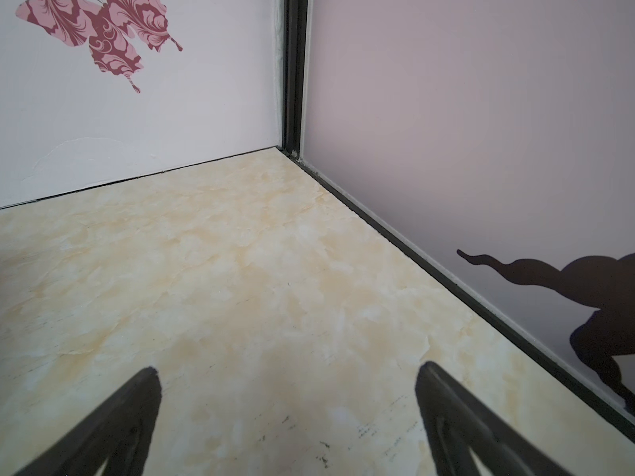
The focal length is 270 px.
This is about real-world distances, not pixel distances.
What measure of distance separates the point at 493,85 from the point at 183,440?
37.4 cm

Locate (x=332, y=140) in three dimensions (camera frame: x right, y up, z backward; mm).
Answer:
(23, 162, -471)

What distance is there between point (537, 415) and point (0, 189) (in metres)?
0.651

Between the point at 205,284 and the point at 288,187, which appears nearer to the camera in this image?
the point at 205,284

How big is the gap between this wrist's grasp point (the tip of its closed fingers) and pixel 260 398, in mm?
123

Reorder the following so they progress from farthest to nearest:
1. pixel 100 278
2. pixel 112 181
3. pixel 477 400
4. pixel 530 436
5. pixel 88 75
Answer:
pixel 112 181
pixel 88 75
pixel 100 278
pixel 530 436
pixel 477 400

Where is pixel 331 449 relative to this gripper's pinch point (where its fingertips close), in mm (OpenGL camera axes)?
(20, -82, -86)

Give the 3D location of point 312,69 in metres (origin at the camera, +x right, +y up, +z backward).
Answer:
(-0.012, 0.280, -0.462)

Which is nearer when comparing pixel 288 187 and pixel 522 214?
pixel 522 214

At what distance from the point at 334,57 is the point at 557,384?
17.37 inches

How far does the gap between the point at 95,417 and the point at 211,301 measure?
189mm

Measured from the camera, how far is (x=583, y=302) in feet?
0.889

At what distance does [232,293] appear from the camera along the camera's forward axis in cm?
25.9

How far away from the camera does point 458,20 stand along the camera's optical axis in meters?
0.271

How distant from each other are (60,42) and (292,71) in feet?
1.129

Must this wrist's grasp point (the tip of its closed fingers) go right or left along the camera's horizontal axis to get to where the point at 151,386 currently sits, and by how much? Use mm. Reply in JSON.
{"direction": "left", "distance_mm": 44}

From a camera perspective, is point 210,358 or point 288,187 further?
point 288,187

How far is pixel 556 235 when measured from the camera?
27.0 centimetres

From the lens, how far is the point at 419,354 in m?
0.237

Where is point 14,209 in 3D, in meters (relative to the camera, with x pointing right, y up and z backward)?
(-0.410, 0.035, -0.315)

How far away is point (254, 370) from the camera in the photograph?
210 millimetres

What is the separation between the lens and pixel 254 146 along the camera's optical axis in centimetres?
53.5

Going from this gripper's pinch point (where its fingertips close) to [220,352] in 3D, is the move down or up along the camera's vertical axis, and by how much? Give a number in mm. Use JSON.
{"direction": "down", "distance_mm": 42}

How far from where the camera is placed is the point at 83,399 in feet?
0.586

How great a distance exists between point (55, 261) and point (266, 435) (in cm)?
28.2

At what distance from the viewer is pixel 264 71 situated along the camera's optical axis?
1.574ft

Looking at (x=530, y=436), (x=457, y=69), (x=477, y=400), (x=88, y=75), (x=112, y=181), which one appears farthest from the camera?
(x=112, y=181)
